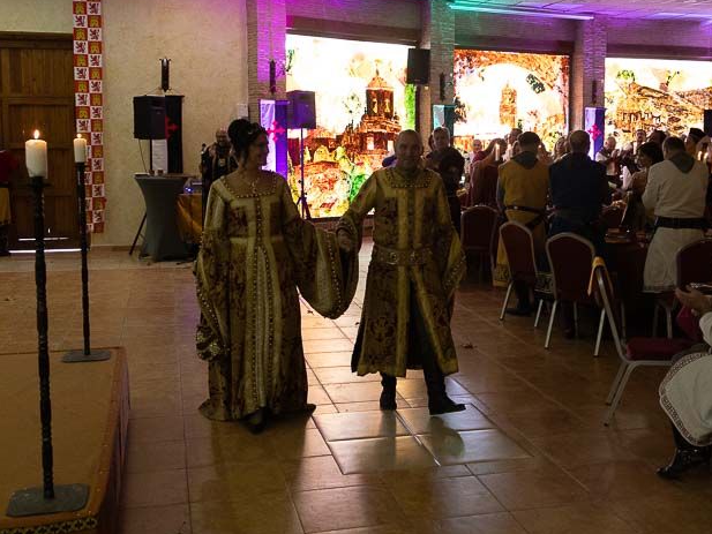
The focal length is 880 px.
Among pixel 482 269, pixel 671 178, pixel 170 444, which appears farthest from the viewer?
pixel 482 269

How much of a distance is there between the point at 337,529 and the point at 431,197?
1.98 m

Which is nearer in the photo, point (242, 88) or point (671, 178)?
point (671, 178)

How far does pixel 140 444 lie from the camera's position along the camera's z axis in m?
4.73

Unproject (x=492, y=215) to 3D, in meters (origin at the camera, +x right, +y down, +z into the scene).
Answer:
(1.38, -0.53, 8.76)

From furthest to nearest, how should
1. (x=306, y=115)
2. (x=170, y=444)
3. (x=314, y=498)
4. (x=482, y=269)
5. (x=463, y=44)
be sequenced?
(x=463, y=44), (x=306, y=115), (x=482, y=269), (x=170, y=444), (x=314, y=498)

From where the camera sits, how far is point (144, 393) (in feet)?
18.5

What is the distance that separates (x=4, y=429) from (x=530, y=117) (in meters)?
14.5

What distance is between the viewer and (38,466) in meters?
3.50

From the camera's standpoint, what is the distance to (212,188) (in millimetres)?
4813

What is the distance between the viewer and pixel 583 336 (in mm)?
6971

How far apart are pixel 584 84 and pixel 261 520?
14679mm

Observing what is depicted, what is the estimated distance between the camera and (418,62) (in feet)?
45.6

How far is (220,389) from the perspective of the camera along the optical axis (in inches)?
195

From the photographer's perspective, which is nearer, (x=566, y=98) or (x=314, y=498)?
(x=314, y=498)

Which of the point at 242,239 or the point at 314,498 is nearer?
the point at 314,498

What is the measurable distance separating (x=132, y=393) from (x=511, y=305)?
12.5 feet

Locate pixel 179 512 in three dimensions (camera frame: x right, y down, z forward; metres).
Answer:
(-0.75, 1.05, 3.88)

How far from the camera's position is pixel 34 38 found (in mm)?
11947

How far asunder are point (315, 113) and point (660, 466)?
929cm

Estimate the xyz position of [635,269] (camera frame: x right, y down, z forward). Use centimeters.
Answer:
(217, 2, 669)

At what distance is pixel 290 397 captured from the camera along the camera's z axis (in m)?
5.03

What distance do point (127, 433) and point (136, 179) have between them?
23.3 ft
